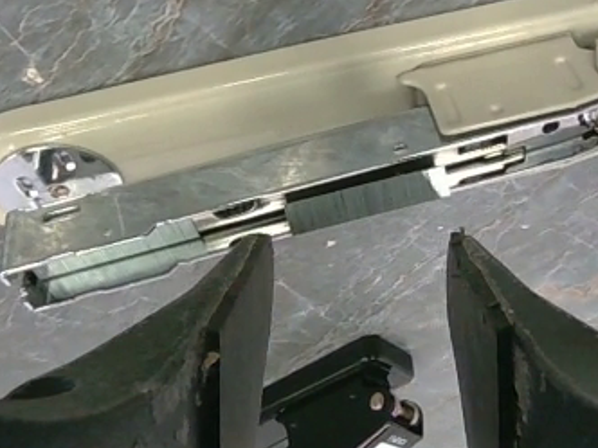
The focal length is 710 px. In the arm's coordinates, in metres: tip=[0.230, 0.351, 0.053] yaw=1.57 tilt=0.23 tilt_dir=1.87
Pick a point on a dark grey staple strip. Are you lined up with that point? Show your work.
Dark grey staple strip: pixel (357, 202)
Spot straight below the gripper: (351, 230)
Error right in the image ≈ 0.002 m
Error up in the image ≈ 0.006 m
Image right, in the arm's axes = (cos(yaw), sin(yaw)) = (cos(1.57), sin(1.57)) = (0.001, 1.000)
Image up, in the arm's axes = (-sin(yaw), cos(yaw)) = (-1.000, 0.001)
Move = error right · image right + error up · image up = 0.002 · (0.001, 1.000) + 0.006 · (-1.000, 0.001) = (-0.006, 0.002) m
Target = tip + move = (0.230, 0.351) + (-0.006, 0.002) = (0.224, 0.353) m
Length of the move = √((-0.006)² + 0.002²) = 0.006 m
Lined up (within 0.02 m)? 0.006 < 0.02, so yes
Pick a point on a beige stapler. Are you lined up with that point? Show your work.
Beige stapler: pixel (116, 184)
Spot straight below the gripper: (351, 230)
Error right in the image ≈ -0.049 m
Error up in the image ≈ 0.004 m
Image right, in the arm's axes = (cos(yaw), sin(yaw)) = (cos(1.57), sin(1.57)) = (0.001, 1.000)
Image up, in the arm's axes = (-sin(yaw), cos(yaw)) = (-1.000, 0.001)
Move = error right · image right + error up · image up = -0.049 · (0.001, 1.000) + 0.004 · (-1.000, 0.001) = (-0.004, -0.049) m
Target = tip + move = (0.230, 0.351) + (-0.004, -0.049) = (0.226, 0.302) m
Length of the move = √((-0.004)² + (-0.049)²) = 0.049 m
Lined up (within 0.02 m)? 0.049 ≥ 0.02, so no
